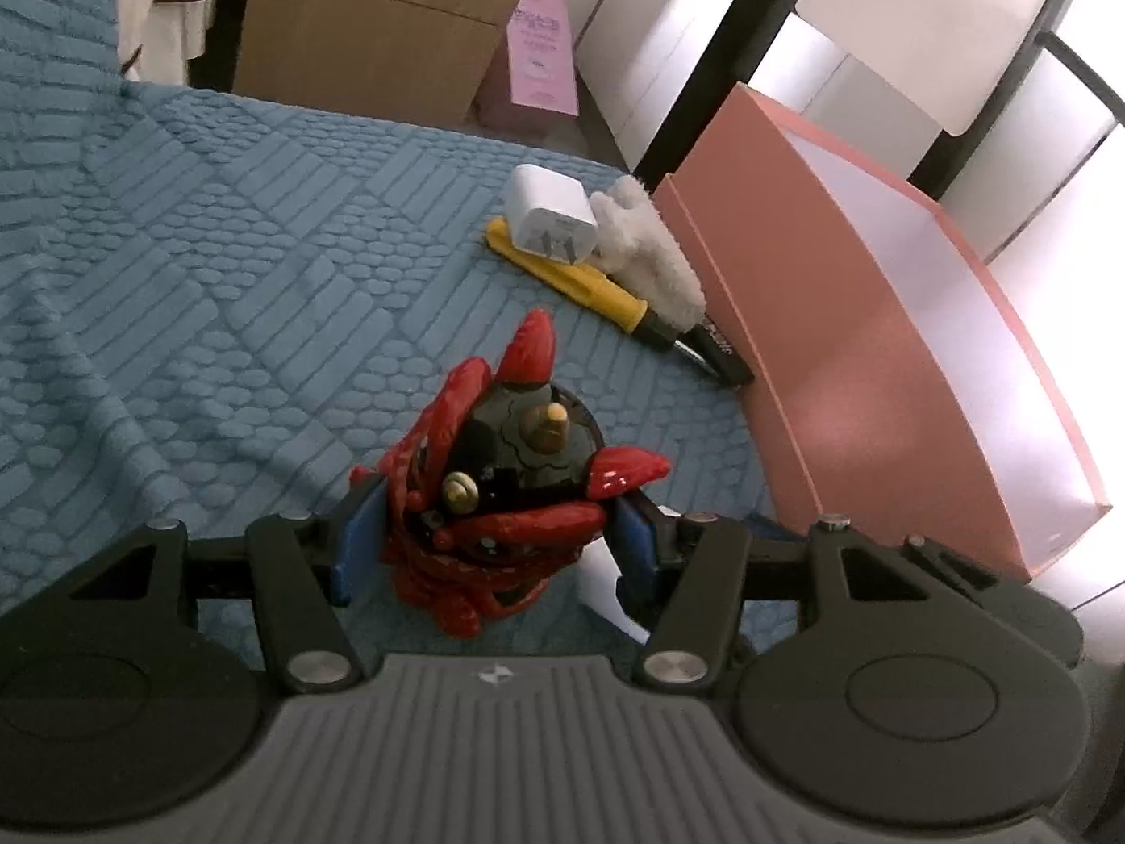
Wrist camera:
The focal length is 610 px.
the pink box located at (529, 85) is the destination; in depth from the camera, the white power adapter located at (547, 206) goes farther
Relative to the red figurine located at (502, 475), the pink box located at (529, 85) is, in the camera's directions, 0.057 metres to the right, 0.530 metres up and 0.974 metres forward.
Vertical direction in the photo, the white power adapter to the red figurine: down.
